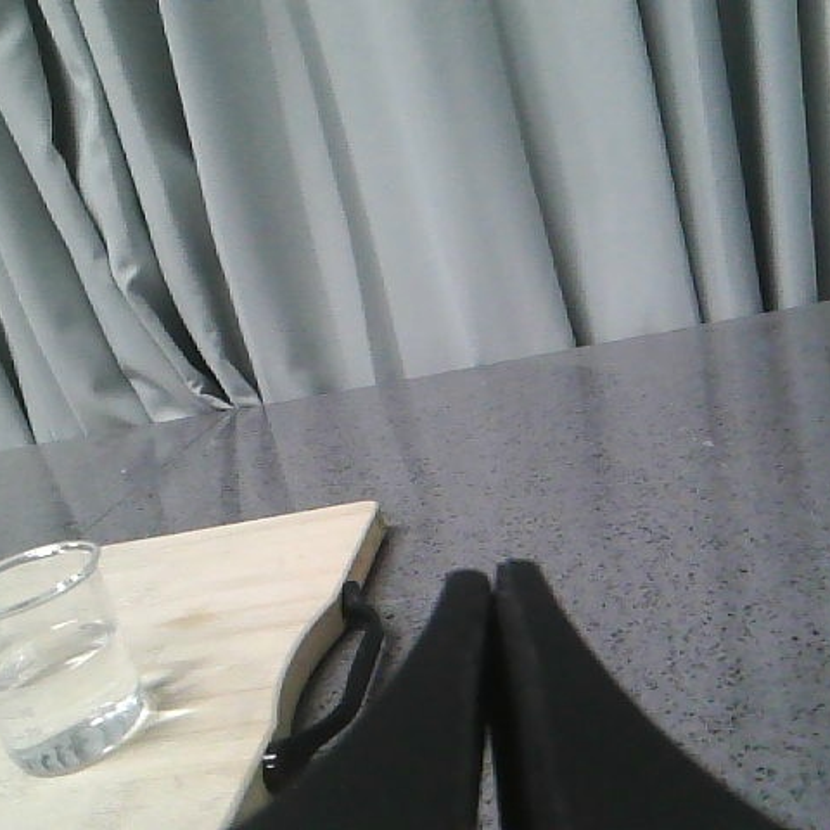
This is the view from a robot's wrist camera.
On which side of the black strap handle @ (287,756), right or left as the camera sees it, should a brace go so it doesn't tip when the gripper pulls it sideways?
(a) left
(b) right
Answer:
b
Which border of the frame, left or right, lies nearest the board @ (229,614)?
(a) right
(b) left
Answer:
b
